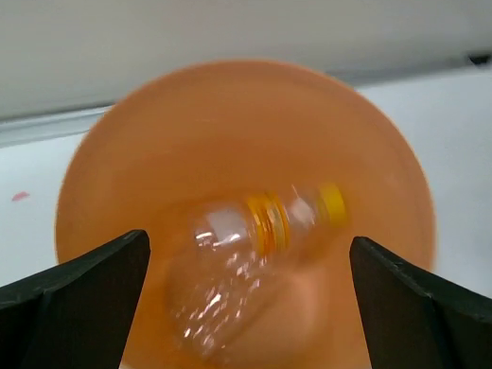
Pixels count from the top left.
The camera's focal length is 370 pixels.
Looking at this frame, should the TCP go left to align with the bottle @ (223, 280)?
Yes
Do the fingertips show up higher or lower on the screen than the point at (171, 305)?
Higher
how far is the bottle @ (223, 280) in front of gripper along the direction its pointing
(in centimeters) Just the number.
9.8
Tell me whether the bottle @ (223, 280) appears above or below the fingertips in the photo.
Below
